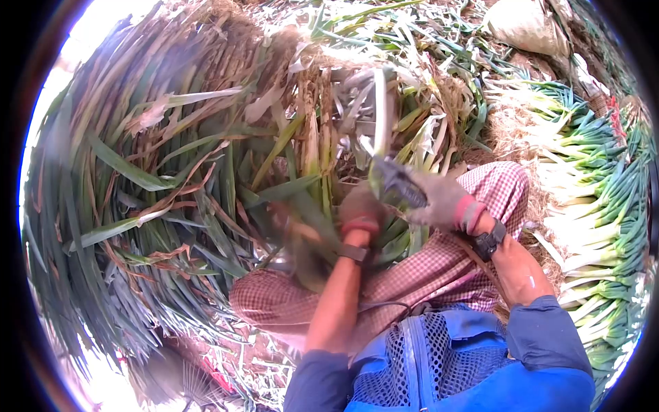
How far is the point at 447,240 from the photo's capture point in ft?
1.210

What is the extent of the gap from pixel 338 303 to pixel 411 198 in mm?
213

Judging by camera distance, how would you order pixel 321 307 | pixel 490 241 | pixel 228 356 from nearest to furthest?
pixel 490 241, pixel 321 307, pixel 228 356

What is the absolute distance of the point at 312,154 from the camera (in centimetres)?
51.1

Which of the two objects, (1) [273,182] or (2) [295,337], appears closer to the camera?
(2) [295,337]

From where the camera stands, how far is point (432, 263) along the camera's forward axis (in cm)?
33.8

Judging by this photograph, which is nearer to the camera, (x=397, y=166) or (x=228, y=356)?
(x=397, y=166)

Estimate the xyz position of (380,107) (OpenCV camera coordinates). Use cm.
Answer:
(12.8, -25.2, 48.7)

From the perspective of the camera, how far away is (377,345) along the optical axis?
255mm

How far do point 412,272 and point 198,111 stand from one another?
1.875 feet

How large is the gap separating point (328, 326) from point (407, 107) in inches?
25.64

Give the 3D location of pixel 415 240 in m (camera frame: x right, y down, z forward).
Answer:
(0.194, 0.077, 0.444)

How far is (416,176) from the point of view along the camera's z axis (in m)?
0.336

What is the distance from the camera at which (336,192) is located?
549mm

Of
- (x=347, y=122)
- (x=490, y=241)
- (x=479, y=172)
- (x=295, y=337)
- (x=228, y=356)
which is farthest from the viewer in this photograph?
(x=228, y=356)

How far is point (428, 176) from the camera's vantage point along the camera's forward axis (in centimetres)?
32.0

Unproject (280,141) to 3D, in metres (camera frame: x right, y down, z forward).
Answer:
(-0.128, -0.167, 0.519)

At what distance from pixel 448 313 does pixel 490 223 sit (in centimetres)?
14.8

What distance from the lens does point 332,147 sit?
0.549 meters

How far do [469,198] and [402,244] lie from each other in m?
0.230

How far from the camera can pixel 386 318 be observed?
1.071 feet

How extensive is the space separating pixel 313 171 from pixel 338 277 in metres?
0.273

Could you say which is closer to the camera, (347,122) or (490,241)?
(490,241)
